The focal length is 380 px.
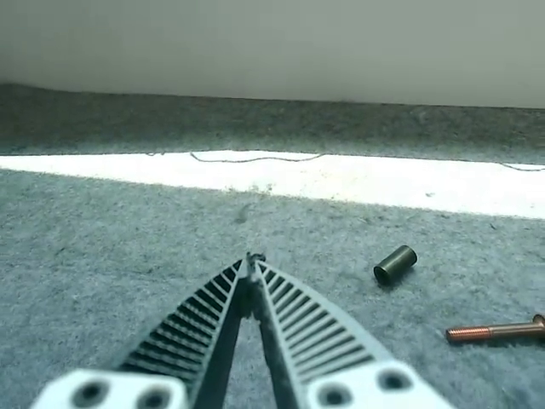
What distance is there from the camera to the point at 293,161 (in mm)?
427

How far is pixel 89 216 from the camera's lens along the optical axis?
14.76 inches

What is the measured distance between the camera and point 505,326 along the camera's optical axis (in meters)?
0.274

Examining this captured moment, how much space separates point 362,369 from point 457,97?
50.2 cm

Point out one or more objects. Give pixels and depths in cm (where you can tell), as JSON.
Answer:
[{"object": "short black sleeve", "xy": [396, 265], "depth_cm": 30.6}, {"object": "copper bolt", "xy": [496, 331], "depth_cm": 27.2}, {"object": "thin wire", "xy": [256, 158]}]

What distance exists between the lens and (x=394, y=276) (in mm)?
304

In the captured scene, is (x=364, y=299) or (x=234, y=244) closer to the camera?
(x=364, y=299)

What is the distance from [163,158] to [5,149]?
0.196m

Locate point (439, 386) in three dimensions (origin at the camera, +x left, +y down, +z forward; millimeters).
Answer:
(-110, 121, 254)

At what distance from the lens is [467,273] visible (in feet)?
1.033

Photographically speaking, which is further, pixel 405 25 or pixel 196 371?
pixel 405 25

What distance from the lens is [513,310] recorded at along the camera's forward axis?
0.291 metres

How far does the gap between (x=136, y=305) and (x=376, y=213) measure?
0.746ft

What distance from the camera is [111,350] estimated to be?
27.8 cm

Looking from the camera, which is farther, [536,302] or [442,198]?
[442,198]

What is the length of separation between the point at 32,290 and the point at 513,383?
0.365 metres

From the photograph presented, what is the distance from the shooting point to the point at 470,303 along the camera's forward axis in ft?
0.970

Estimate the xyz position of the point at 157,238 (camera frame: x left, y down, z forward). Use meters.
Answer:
(0.106, 0.032, 0.353)
